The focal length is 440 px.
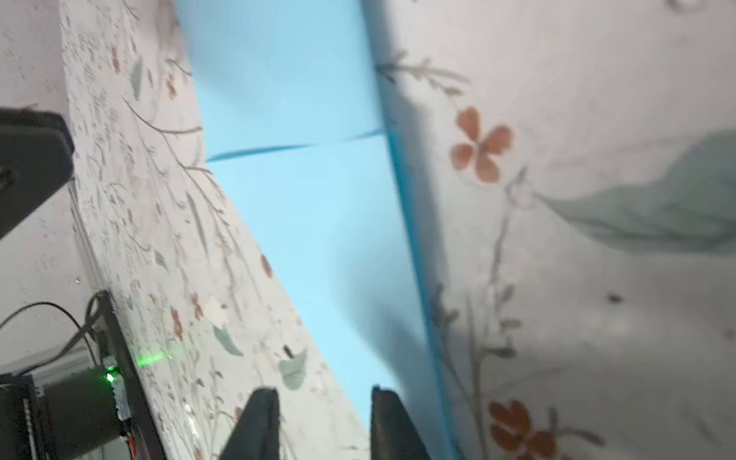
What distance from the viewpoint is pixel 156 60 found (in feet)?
0.665

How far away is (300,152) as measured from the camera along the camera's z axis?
122mm

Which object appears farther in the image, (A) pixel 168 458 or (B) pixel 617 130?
(A) pixel 168 458

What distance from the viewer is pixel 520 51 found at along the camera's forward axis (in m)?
0.070

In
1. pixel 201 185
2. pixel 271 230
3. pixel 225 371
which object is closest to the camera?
pixel 271 230

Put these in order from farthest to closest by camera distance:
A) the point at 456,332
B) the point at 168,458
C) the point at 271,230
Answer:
the point at 168,458 → the point at 271,230 → the point at 456,332

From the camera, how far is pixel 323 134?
4.40 inches

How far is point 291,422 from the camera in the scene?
164 mm

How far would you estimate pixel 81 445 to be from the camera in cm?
36.5

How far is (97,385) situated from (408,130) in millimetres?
400

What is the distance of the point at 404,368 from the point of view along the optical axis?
4.28 inches

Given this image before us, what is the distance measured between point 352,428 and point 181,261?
0.458 ft

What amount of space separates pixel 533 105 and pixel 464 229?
1.01 inches

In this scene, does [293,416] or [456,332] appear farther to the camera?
[293,416]

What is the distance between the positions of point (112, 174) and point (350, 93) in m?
0.305

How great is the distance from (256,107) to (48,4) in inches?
19.89

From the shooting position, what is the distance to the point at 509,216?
0.079m

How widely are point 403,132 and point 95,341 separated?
1.514 ft

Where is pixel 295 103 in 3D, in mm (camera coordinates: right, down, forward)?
(-20, -33, 118)

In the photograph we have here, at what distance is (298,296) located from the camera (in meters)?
0.141

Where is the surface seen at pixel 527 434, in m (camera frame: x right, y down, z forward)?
(0.028, 0.033, 0.088)

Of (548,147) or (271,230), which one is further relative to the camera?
(271,230)

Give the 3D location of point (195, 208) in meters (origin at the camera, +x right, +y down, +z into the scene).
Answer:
(-0.081, -0.010, 0.199)
